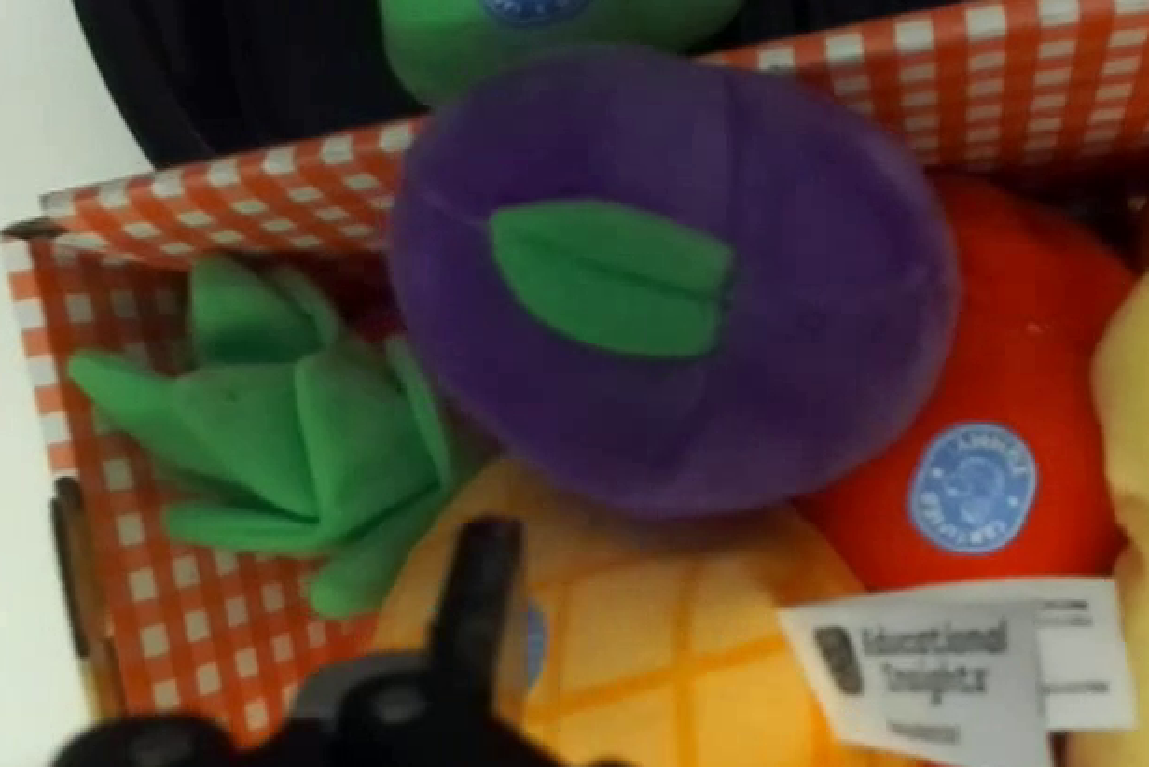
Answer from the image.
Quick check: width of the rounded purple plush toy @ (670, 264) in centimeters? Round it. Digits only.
8
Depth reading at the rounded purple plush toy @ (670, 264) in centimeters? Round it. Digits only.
17
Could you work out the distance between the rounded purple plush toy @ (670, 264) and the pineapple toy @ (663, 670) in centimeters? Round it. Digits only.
6
